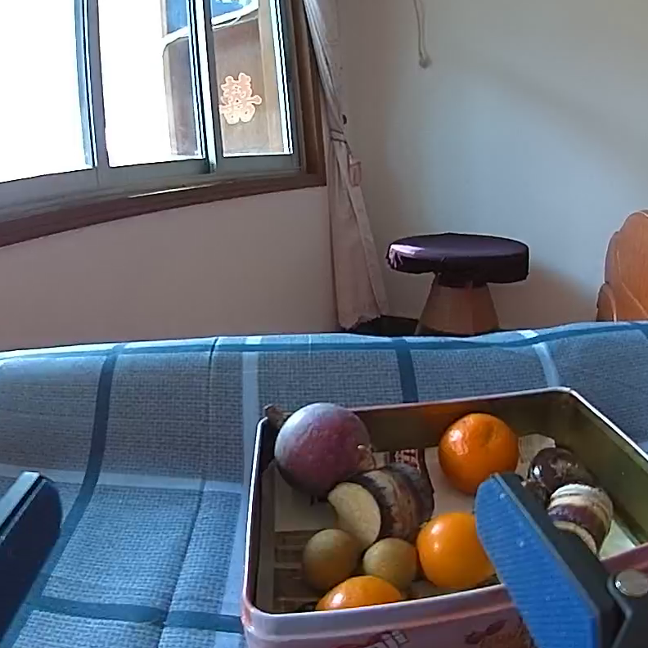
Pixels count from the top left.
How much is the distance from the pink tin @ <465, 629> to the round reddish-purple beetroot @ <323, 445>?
About 11.6 cm
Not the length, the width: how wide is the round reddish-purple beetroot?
About 4.7 cm
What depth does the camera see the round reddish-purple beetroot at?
About 24.1 cm
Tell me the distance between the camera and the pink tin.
About 14.6 cm
